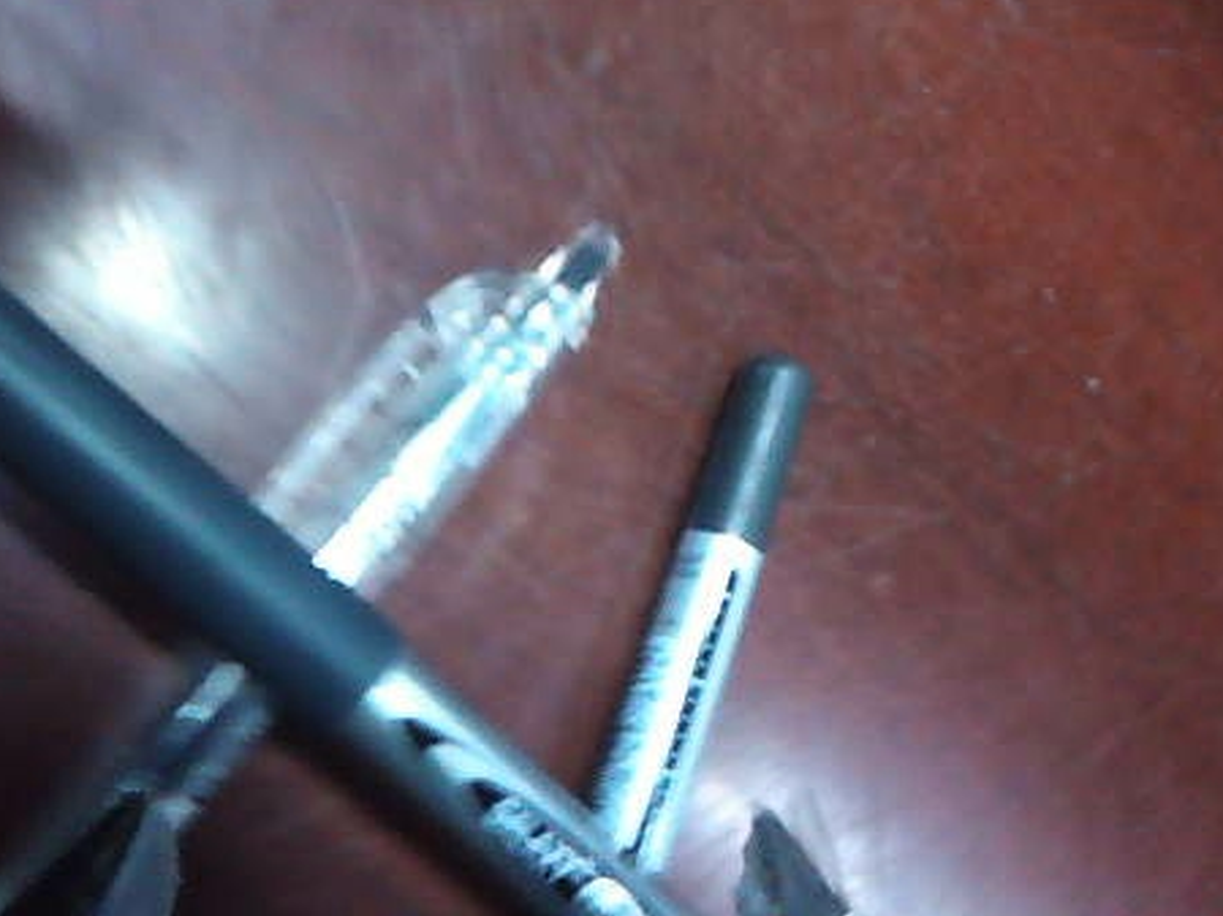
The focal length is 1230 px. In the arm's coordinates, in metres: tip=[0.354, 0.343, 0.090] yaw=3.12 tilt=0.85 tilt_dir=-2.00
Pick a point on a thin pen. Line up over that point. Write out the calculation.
Thin pen: pixel (697, 623)
Where the gripper would land: (402, 806)
Offset right in the image: about 0.037 m
Offset up in the image: about 0.015 m
Image right, in the arm's axes = (cos(yaw), sin(yaw)) = (cos(3.12), sin(3.12)) = (-1.000, 0.022)
Image up, in the arm's axes = (-sin(yaw), cos(yaw)) = (-0.022, -1.000)
Move = offset right * image right + offset up * image up = 0.037 * (-1.000, 0.022) + 0.015 * (-0.022, -1.000) = (-0.037, -0.014) m
New position = tip + move = (0.354, 0.343) + (-0.037, -0.014) = (0.317, 0.329) m
Length of the move = sqrt((-0.037)^2 + (-0.014)^2) = 0.040 m
Lined up already (within 0.02 m)? 0.040 >= 0.02, so no
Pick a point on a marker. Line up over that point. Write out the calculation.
Marker: pixel (197, 569)
Where the gripper would land: (402, 806)
Offset right in the image: about -0.018 m
Offset up in the image: about 0.019 m
Image right, in the arm's axes = (cos(yaw), sin(yaw)) = (cos(3.12), sin(3.12)) = (-1.000, 0.022)
Image up, in the arm's axes = (-sin(yaw), cos(yaw)) = (-0.022, -1.000)
Move = offset right * image right + offset up * image up = -0.018 * (-1.000, 0.022) + 0.019 * (-0.022, -1.000) = (0.018, -0.019) m
New position = tip + move = (0.354, 0.343) + (0.018, -0.019) = (0.372, 0.324) m
Length of the move = sqrt(0.018^2 + (-0.019)^2) = 0.026 m
Lined up already (within 0.02 m)? 0.026 >= 0.02, so no
